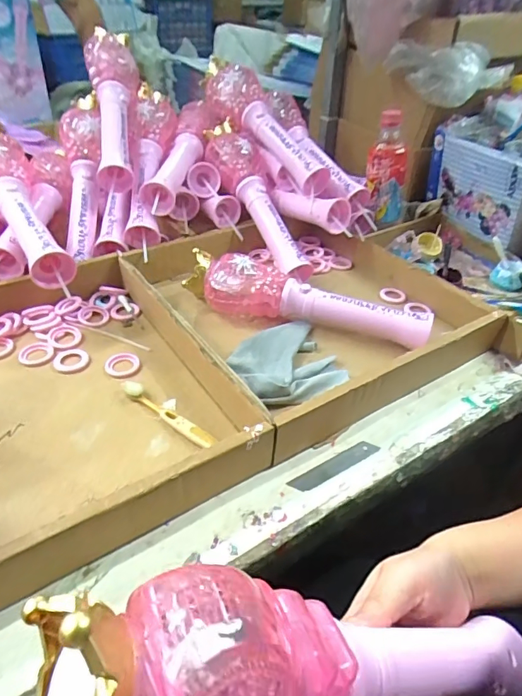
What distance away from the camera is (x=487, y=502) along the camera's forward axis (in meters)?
0.863

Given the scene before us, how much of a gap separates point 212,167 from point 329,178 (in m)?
0.178

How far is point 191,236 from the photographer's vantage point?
685 millimetres

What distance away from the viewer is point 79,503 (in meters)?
0.392

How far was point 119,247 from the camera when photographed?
646 millimetres

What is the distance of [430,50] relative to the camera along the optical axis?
0.710 meters

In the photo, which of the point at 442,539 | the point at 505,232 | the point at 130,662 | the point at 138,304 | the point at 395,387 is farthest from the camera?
the point at 505,232

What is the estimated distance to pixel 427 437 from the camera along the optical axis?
0.471m

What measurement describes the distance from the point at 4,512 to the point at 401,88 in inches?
31.25

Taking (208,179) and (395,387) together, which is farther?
(208,179)

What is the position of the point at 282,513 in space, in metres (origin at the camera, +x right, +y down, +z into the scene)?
(0.019, 0.143, 0.399)

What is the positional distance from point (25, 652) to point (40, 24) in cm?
228.8

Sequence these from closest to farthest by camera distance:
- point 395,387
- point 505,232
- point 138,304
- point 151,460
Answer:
1. point 151,460
2. point 395,387
3. point 138,304
4. point 505,232

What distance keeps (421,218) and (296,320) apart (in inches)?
14.41

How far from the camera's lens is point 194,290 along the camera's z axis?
0.611 m

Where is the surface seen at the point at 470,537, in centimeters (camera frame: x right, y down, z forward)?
(16.0, 14.5, 35.3)

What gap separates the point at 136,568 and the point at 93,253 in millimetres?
440

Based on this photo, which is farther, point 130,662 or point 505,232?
point 505,232

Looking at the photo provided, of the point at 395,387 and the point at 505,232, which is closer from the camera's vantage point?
the point at 395,387

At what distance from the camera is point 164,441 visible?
0.447 metres

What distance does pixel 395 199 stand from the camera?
76.2cm

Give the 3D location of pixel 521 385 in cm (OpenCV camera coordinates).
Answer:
(30.6, 4.4, 54.3)

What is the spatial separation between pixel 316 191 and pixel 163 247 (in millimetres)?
248
